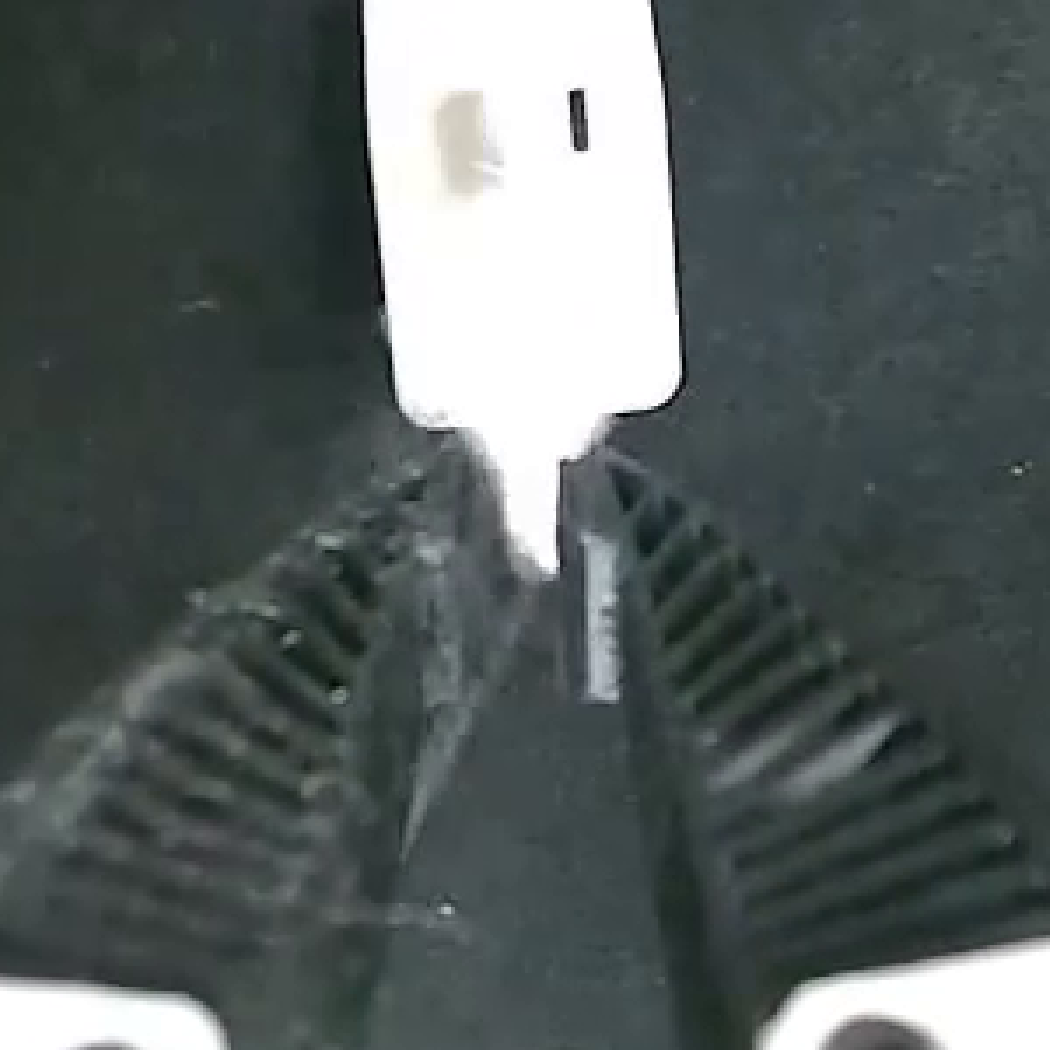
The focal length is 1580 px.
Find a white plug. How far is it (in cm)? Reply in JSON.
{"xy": [519, 194], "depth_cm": 14.5}
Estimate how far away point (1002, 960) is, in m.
0.079
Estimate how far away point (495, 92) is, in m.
0.146
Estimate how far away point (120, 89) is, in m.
0.168
